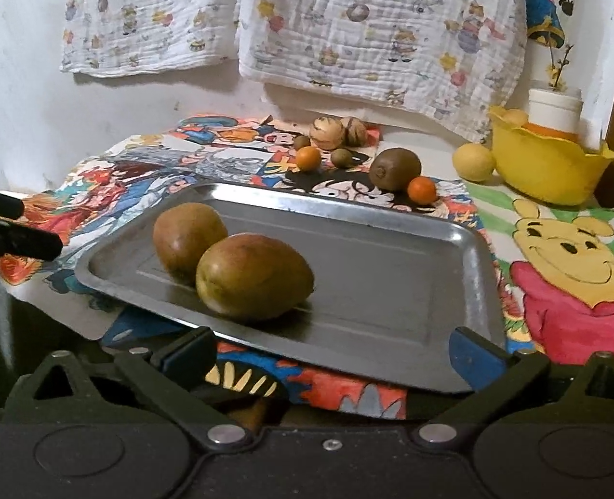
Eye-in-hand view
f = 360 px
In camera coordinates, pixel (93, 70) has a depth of 652 mm.
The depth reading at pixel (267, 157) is 496 mm.
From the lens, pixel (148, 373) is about 77 mm away.
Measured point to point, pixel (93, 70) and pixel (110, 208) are 546 mm apart.
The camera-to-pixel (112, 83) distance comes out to 674 mm.
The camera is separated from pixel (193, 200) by 365 mm.
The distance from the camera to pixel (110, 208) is 356 mm.
